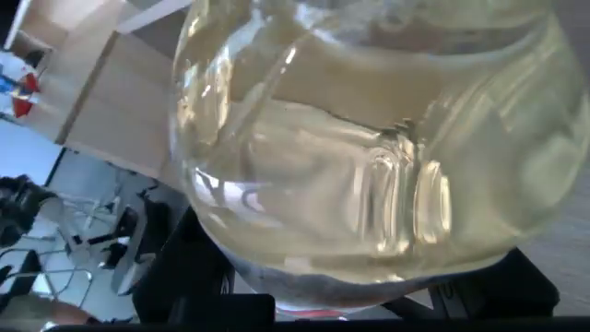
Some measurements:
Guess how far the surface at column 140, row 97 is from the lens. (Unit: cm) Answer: roughly 82.6 cm
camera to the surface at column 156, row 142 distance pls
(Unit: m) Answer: roughly 0.873 m
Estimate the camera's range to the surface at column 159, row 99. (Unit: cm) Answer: roughly 86.0 cm
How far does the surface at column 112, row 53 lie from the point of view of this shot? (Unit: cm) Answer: roughly 76.4 cm
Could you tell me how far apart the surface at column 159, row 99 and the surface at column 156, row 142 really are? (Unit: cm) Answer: roughly 12.5 cm
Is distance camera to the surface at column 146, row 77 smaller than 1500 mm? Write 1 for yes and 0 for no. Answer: 1
